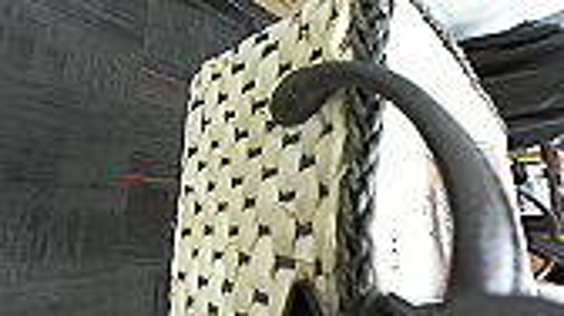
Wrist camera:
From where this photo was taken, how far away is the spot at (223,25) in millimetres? 1143 millimetres
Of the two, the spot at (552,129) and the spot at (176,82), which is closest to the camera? the spot at (176,82)
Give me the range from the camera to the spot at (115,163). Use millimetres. 792 millimetres
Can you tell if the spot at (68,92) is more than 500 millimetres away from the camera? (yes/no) yes
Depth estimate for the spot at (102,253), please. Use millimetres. 738 millimetres
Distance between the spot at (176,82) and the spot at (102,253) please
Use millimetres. 541 millimetres
